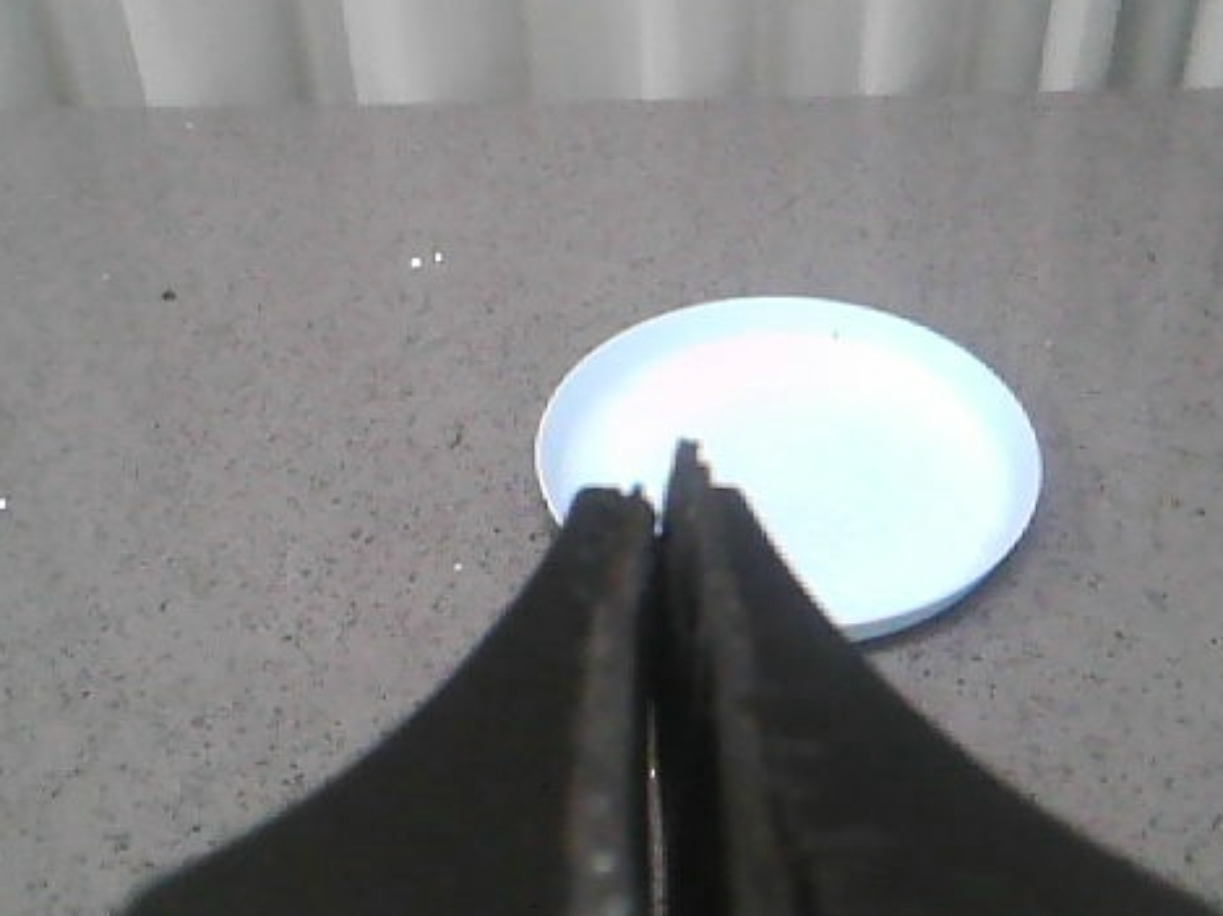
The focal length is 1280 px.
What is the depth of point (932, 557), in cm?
44.5
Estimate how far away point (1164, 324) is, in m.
0.56
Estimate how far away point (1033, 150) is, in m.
0.70
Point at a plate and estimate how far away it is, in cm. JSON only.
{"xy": [874, 442], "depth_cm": 50.0}
